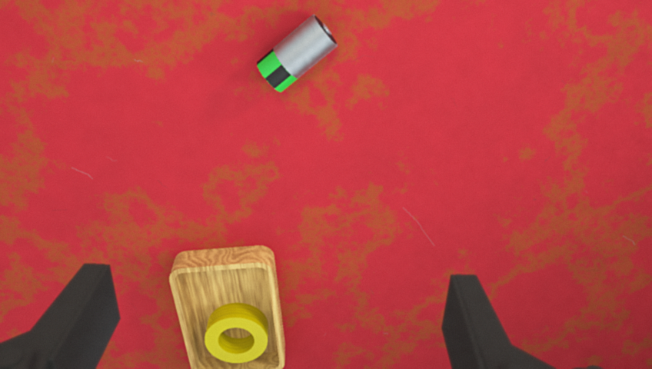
Q: Which is nearer in depth, the battery near (297, 53) or the tray near (224, 290)?
A: battery
Q: Which is nearer in depth, the surface at (391, 367) or the surface at (317, 70)?
A: surface at (317, 70)
Q: Which is nearer in depth, the surface at (29, 251) or the surface at (430, 358)?
A: surface at (29, 251)
Q: The surface at (515, 72) — depth (metres)? Just the number.
A: 0.392
